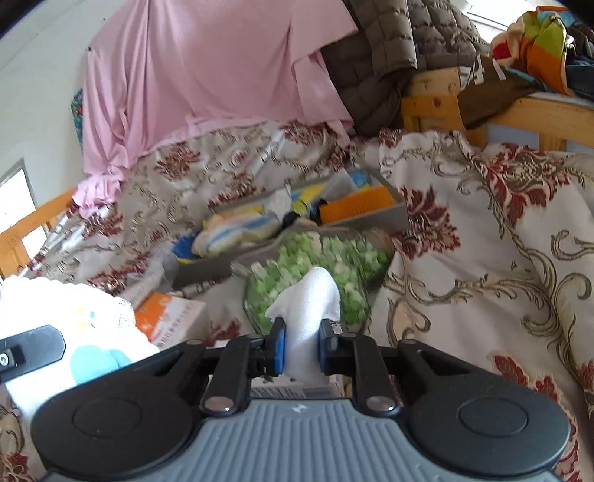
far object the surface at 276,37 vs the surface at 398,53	the surface at 276,37
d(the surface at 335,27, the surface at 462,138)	57.7 centimeters
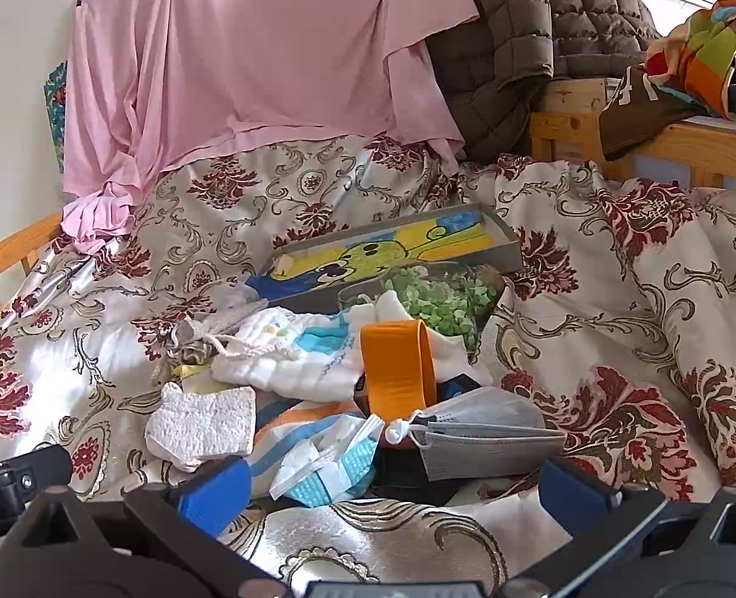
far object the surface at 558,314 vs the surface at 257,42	the surface at 257,42
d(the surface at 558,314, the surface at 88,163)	134.7 centimeters
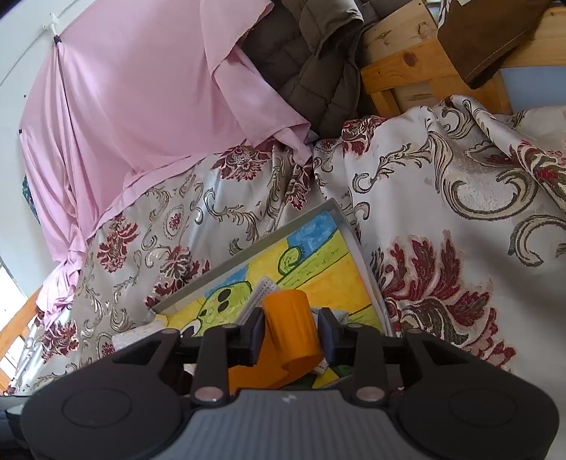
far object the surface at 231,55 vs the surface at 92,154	the surface at 92,154
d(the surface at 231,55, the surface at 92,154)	66.2 centimeters
